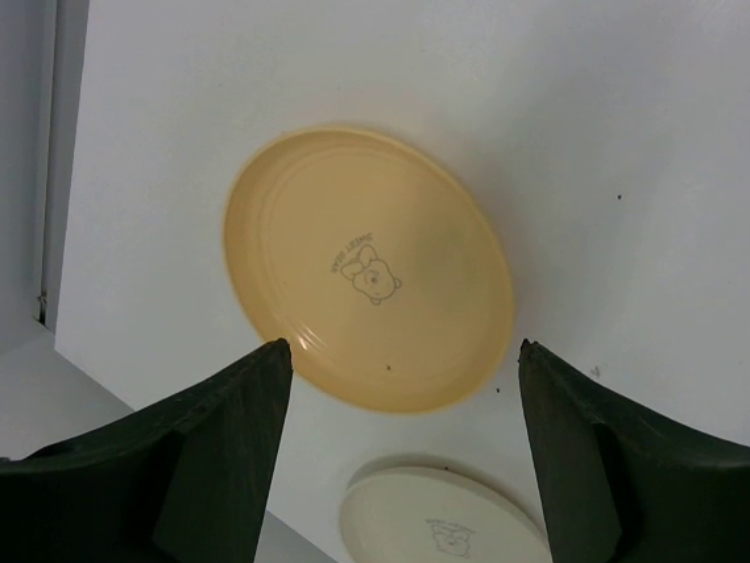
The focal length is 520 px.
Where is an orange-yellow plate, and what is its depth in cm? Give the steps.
Location: (364, 257)
Opposite edges: (255, 155), (482, 382)
Apparent size = sqrt((482 - 255)**2 + (382 - 155)**2) = 321 px
Real size ~ 19.6 cm
Depth = focal length * real size / apparent size = 520 * 19.6 / 321 = 31.8 cm
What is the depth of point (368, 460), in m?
0.440
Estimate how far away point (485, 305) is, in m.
0.318
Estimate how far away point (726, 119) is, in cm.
23.0
